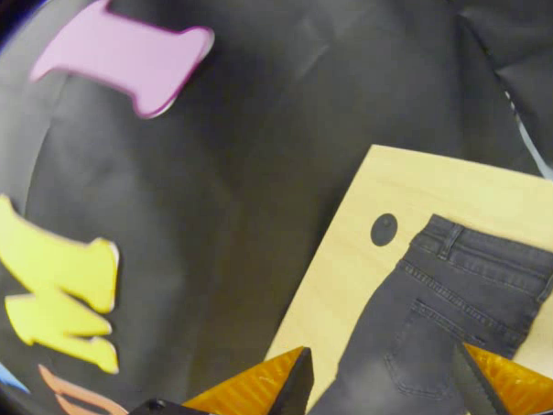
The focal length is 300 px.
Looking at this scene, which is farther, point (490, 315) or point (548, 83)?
point (548, 83)

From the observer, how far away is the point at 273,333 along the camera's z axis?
0.614m

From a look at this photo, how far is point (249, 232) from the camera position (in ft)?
1.715

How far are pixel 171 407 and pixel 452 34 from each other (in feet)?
2.324

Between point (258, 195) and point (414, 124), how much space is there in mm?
334

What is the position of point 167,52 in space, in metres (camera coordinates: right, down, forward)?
(-0.185, -0.252, 0.359)

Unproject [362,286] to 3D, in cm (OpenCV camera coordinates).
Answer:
(12.9, 14.0, 42.9)

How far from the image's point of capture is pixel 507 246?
235mm

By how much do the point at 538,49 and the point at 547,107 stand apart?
8.20 inches

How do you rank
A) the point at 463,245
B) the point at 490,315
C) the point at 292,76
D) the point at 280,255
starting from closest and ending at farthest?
the point at 490,315 < the point at 463,245 < the point at 292,76 < the point at 280,255

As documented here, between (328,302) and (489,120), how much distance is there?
2.060 feet

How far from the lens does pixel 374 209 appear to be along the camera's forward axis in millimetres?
469

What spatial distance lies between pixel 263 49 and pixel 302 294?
515mm

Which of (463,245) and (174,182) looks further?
(174,182)

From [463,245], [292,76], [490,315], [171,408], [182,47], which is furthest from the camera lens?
[292,76]

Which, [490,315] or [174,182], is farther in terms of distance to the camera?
[174,182]

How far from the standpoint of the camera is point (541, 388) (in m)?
0.052

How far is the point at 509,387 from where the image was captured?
6.1 centimetres

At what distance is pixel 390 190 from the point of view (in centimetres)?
45.1

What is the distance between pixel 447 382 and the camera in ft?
0.752

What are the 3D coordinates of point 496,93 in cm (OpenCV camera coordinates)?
(50.9, -34.6, 53.2)

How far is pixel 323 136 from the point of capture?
1.637ft

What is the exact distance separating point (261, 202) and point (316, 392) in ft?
1.300
